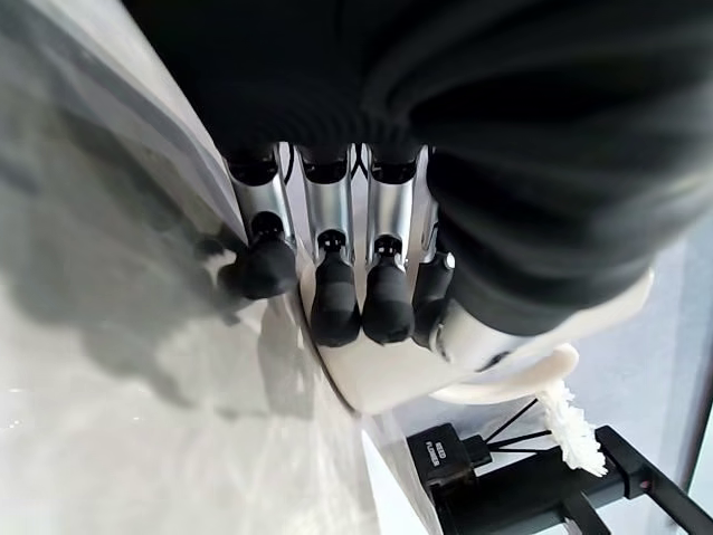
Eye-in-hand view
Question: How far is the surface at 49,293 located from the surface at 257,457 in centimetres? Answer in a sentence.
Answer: The actual distance between the surface at 49,293 and the surface at 257,457 is close to 4.7 centimeters.

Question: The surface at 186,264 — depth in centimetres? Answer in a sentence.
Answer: The scene depth at the surface at 186,264 is 7.6 centimeters.

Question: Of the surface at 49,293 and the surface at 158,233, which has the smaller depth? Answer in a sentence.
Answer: In this photo, of the surface at 49,293 and the surface at 158,233, the one closer to the camera is the surface at 49,293.

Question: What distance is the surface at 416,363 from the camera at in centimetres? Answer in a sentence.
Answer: The estimated depth of the surface at 416,363 from the camera is 15.7 centimeters.

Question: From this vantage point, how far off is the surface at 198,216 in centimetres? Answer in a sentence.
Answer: The distance from the camera to the surface at 198,216 comes out to 9.3 centimeters.

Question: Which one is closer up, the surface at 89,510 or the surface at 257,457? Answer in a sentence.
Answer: The nearer to the camera, of the surface at 89,510 and the surface at 257,457, is the surface at 89,510.

